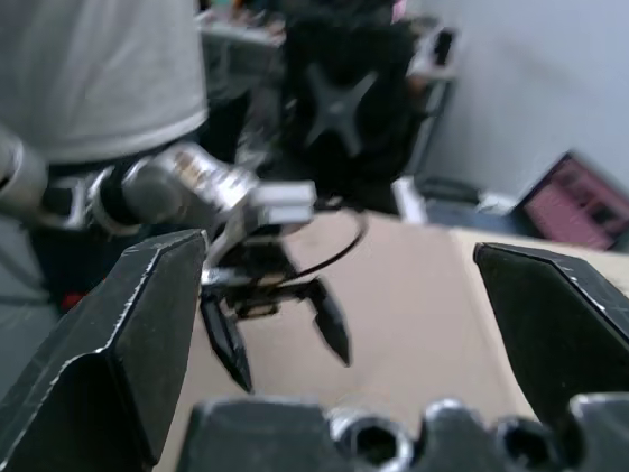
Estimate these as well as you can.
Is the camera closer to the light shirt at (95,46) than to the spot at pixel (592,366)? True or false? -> False
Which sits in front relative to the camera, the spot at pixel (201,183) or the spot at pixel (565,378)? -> Looks like the spot at pixel (565,378).
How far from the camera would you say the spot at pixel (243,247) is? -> 31.5 centimetres.
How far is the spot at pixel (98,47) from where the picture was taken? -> Depth: 53.1 centimetres.
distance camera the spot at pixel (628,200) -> Approximately 85.9 centimetres.
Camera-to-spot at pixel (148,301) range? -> Estimated at 6.8 centimetres.
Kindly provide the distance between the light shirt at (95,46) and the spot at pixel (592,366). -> Roughly 60.8 centimetres in a straight line.
